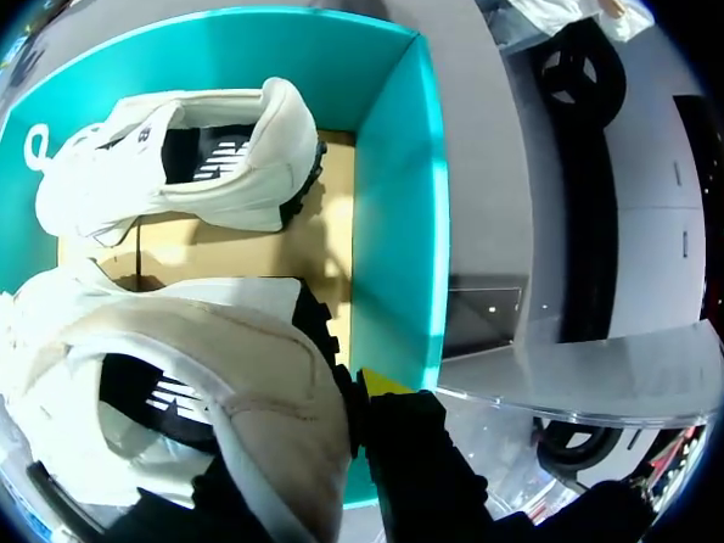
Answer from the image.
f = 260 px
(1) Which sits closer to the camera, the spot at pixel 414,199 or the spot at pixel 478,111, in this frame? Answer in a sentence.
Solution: It looks like the spot at pixel 414,199 is nearer.
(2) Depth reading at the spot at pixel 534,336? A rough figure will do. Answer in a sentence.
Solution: It's about 35 cm away.
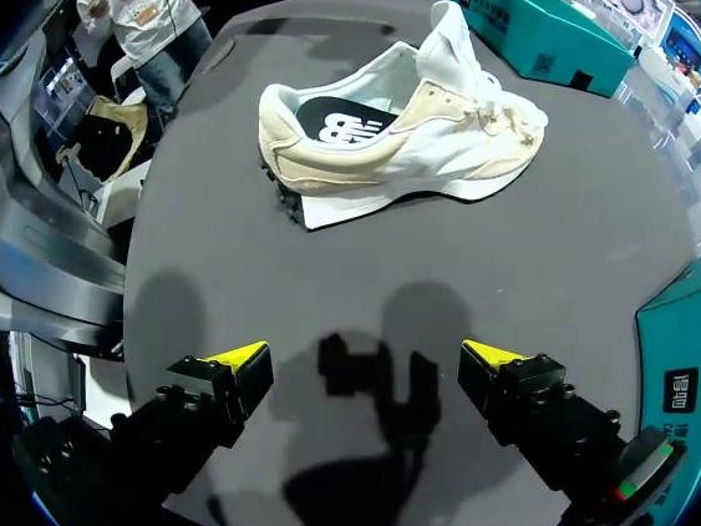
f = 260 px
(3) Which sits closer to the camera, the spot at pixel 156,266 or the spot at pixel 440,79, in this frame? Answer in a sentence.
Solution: It looks like the spot at pixel 440,79 is nearer.
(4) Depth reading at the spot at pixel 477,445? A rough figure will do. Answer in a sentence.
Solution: It's about 17 cm away.
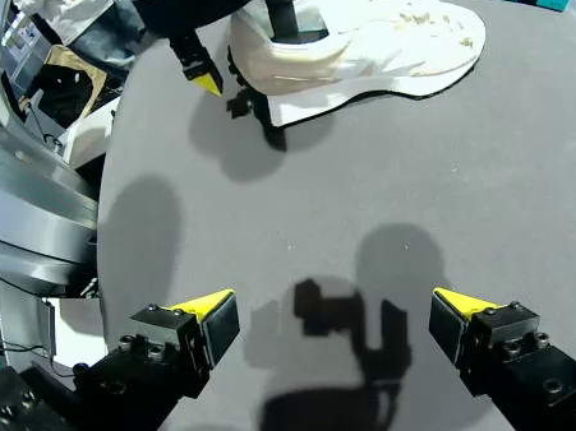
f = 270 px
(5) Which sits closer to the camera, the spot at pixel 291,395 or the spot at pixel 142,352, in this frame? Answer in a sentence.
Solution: It looks like the spot at pixel 142,352 is nearer.
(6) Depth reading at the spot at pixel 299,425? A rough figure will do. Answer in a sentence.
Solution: It's about 19 cm away.
